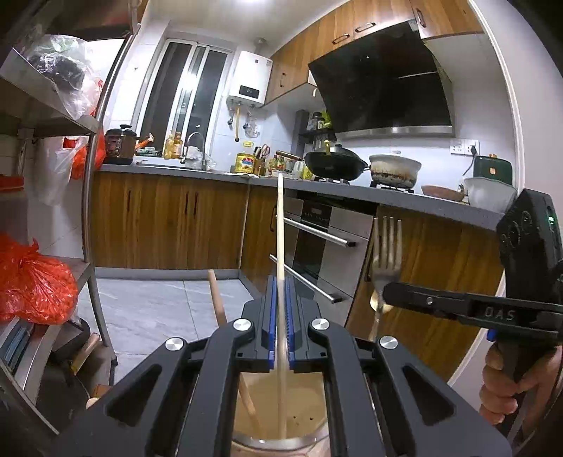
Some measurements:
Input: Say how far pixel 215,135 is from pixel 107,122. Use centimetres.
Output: It comes to 103.3 centimetres.
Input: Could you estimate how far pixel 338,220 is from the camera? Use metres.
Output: 0.769 metres from the camera.
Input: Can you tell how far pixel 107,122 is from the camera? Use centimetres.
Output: Around 114.8 centimetres.
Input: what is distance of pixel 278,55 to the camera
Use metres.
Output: Maybe 1.613 metres.
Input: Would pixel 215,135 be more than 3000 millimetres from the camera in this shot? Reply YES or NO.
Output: NO
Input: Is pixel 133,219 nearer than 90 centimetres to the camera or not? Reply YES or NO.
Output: NO
